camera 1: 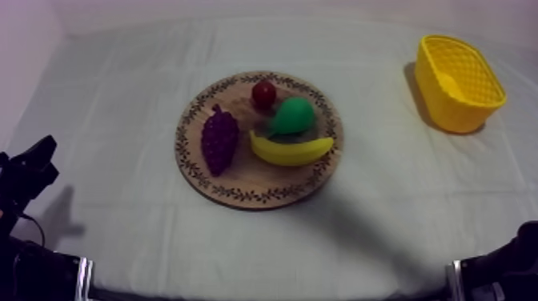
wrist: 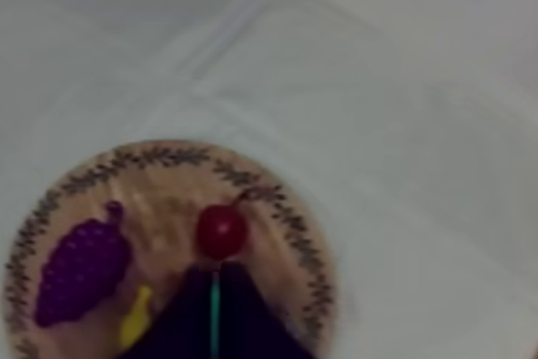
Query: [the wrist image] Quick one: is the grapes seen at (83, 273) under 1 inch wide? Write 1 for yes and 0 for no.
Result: 0
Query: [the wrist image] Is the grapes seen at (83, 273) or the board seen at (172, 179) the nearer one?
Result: The grapes, it seems.
